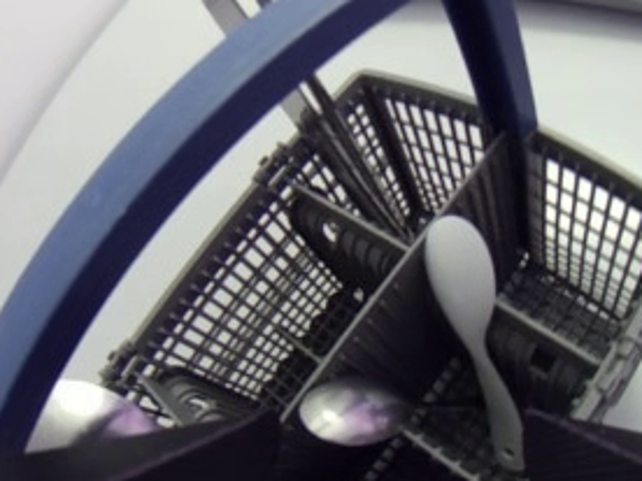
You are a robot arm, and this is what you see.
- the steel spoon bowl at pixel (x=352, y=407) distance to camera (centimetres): 15.5
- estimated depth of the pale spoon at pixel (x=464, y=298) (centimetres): 16.6
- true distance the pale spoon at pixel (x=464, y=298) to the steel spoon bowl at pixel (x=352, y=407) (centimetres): 4.9
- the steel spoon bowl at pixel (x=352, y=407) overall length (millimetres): 34
